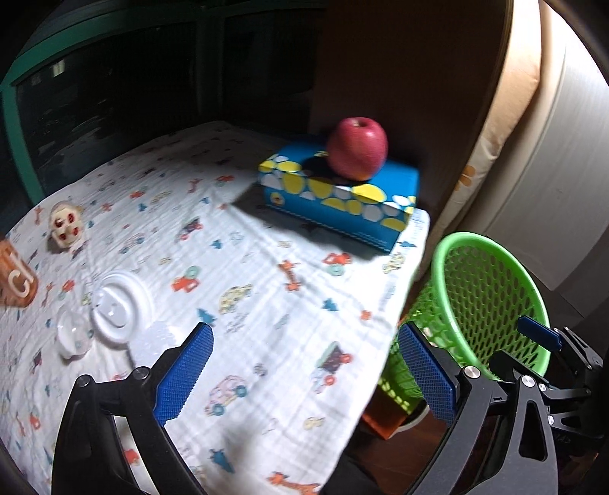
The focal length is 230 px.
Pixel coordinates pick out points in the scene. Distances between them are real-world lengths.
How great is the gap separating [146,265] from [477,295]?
0.598 meters

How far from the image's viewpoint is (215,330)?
247mm

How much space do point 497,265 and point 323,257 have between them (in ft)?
1.088

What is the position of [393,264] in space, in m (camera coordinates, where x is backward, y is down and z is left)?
(-0.321, 0.008, -0.129)

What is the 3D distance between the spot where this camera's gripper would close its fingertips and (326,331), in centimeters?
13.5

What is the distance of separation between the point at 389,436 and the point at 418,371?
0.486 m

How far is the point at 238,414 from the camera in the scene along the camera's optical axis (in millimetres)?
188

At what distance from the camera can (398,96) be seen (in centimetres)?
29.6

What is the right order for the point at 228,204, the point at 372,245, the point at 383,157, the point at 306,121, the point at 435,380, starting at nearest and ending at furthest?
the point at 435,380
the point at 383,157
the point at 372,245
the point at 228,204
the point at 306,121

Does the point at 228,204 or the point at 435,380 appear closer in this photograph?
the point at 435,380

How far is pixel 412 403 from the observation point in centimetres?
36.2

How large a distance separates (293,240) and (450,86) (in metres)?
0.359

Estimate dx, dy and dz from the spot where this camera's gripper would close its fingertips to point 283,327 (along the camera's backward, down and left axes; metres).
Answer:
(-0.125, 0.042, 0.023)

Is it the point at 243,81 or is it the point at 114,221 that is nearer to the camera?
the point at 114,221

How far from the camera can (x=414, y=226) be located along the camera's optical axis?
378mm

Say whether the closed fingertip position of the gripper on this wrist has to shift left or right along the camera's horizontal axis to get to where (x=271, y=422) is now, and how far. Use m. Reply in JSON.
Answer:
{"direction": "left", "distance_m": 0.031}

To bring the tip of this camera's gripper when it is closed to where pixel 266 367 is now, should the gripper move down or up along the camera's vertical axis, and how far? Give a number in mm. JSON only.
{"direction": "down", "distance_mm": 78}

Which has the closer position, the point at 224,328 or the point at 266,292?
the point at 224,328

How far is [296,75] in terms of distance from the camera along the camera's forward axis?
478 mm

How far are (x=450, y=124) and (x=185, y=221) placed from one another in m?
0.467

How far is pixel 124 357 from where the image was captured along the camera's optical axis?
0.663 ft

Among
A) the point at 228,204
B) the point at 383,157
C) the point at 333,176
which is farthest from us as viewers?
the point at 228,204

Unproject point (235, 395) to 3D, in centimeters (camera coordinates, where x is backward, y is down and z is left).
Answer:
(-20.2, 13.9, 7.0)

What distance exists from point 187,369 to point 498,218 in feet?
2.450

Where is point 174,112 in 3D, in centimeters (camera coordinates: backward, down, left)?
(-55.2, -46.6, 41.2)

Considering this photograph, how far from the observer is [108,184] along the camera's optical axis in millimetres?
420

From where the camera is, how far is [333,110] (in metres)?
0.377
